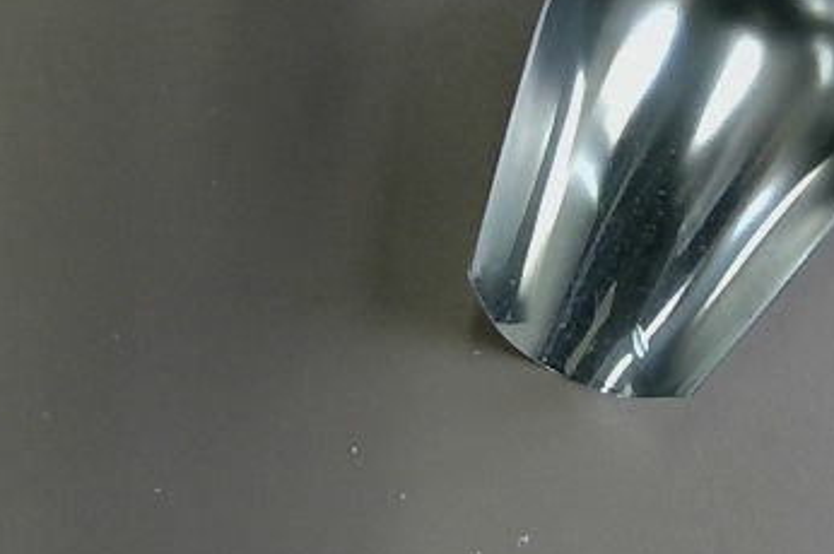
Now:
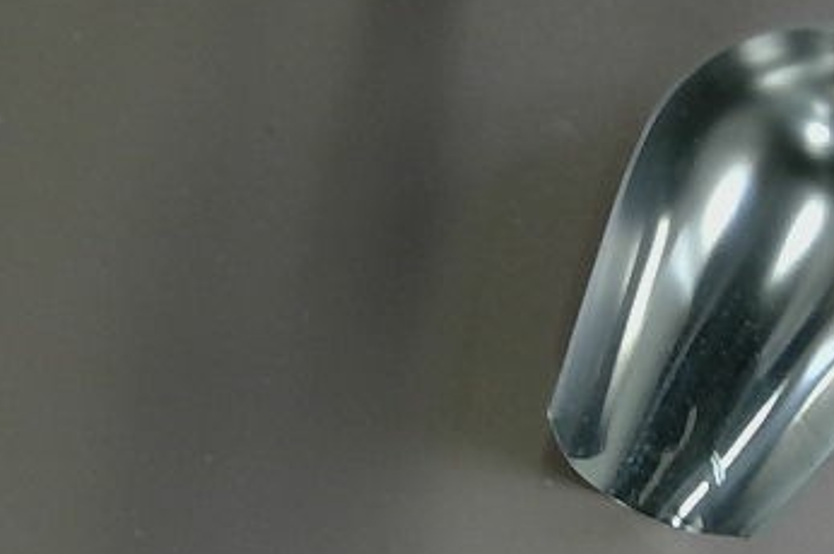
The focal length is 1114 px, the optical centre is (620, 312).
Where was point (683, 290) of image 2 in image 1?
[608, 141]
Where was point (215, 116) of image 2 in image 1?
out of view
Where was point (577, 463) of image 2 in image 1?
[504, 329]
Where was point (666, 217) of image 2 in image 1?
[587, 63]
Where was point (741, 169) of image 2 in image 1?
[667, 11]
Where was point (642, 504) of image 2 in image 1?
[573, 371]
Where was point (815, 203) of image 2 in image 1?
[748, 44]
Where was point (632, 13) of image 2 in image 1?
out of view
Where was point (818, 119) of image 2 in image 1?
out of view
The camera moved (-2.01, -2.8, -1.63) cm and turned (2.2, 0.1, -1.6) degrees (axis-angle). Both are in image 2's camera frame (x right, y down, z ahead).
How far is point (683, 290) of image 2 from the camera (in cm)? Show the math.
In image 1: (608, 141)
Lens distortion: small
With the camera's turn undone = (608, 141) rotated by (-2.2, -0.1, 1.6) degrees = (610, 184)
Parallax in y = 184 - 290 = -106 px
Pixels from centre = 184 - 312 = -128 px
Depth = (focal length * move down - pixels from centre * move ahead) / parallax = (1114 * (-2.8) - (-128) * (-1.63)) / (-106) = (-3119.2 - 208.64) / (-106) = -3327.84 / (-106) = 31.4 cm
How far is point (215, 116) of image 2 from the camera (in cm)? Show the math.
In image 1: out of view, so can't triangulate
Estimated depth ≈ 32.9 cm
